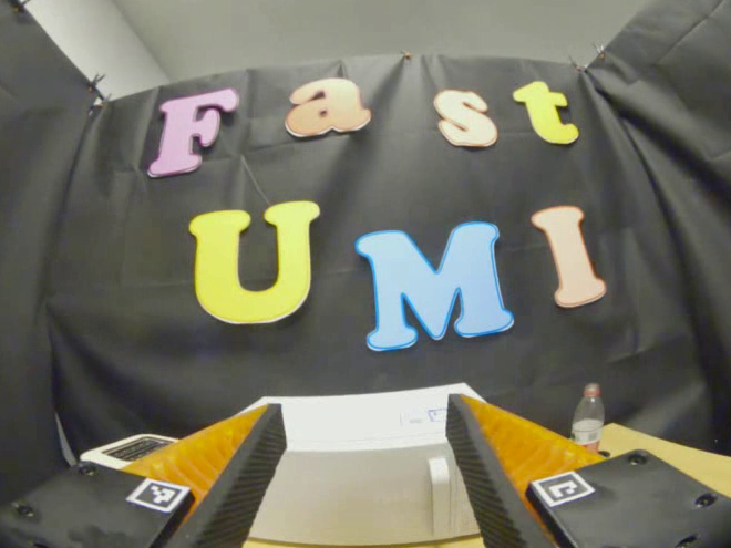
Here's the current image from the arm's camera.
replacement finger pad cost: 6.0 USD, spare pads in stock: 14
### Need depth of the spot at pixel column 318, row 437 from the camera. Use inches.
The camera is 17.4 inches from the spot at pixel column 318, row 437.

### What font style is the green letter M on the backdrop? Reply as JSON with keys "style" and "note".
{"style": "chunky serif", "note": "the M is blue, not green"}

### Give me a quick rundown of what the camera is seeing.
A two-fingered gripper with orange pads and square black-and-white markers faces a white, boxy appliance that looks like a microwave. Behind it, a black cloth backdrop carries big colorful letters reading "Fast UMI". A clear plastic bottle stands off to the right.

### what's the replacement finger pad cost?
The replacement finger pad cost is 6.0 USD.

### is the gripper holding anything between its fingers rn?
No, nothing's gripped.

